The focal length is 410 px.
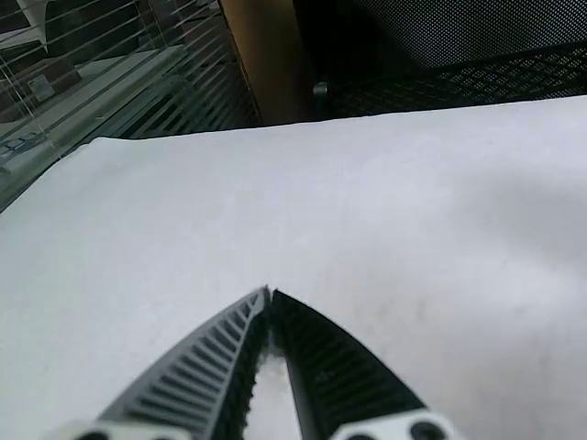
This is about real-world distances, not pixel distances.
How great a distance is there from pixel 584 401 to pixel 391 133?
0.299 meters

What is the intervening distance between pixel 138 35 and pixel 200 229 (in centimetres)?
68.8

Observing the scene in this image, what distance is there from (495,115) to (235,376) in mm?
404

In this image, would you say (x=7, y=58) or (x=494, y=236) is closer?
(x=494, y=236)

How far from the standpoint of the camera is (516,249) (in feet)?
0.894

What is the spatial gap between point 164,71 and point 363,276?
79.5cm

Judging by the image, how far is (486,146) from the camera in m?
0.373

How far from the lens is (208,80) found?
3.530 feet

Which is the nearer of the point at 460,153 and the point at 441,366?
the point at 441,366

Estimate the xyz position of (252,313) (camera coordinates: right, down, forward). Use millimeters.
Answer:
(-12, 28, 123)

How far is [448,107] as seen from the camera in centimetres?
71.5

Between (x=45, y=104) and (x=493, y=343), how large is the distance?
73.5 centimetres

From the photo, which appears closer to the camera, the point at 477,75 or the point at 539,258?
the point at 539,258

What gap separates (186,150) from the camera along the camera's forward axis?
1.717 ft

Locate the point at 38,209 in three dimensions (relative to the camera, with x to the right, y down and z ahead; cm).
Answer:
(-30.3, -1.3, 49.4)

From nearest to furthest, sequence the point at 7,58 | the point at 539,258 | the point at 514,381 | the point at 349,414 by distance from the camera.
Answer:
the point at 349,414, the point at 514,381, the point at 539,258, the point at 7,58

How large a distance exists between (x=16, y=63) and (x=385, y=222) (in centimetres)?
63.4

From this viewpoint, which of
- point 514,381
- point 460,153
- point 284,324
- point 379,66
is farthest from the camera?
point 379,66

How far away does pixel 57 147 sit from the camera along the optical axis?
640 mm

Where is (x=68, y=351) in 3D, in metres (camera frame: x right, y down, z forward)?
(-0.162, 0.094, 0.298)

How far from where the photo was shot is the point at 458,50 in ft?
2.183

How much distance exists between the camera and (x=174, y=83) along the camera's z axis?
3.100ft

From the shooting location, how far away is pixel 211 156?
19.47 inches
